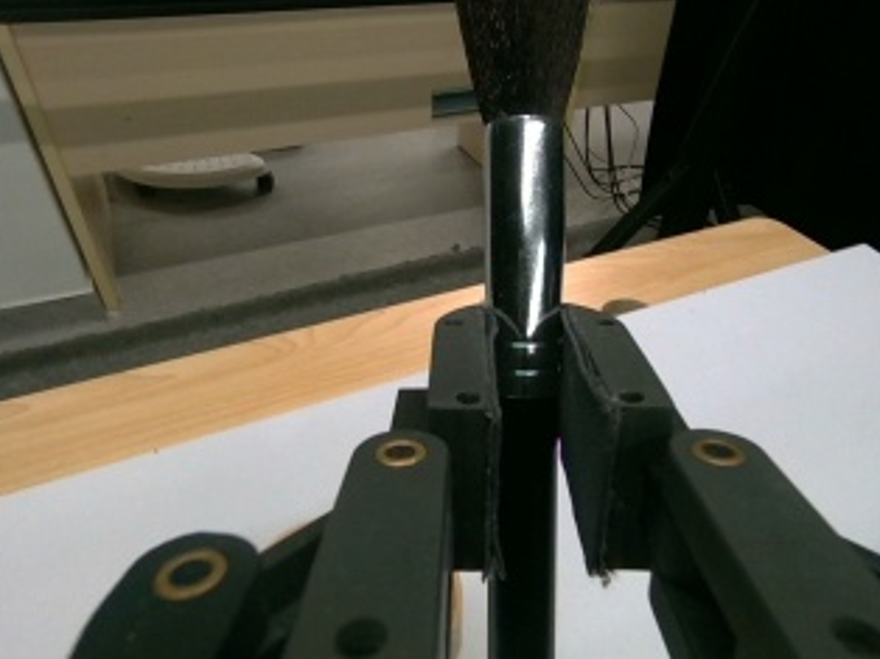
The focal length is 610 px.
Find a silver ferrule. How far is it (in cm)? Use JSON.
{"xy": [525, 183], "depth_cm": 8.7}
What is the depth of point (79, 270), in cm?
126.2
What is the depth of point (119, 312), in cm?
135.6
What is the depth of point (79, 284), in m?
1.28
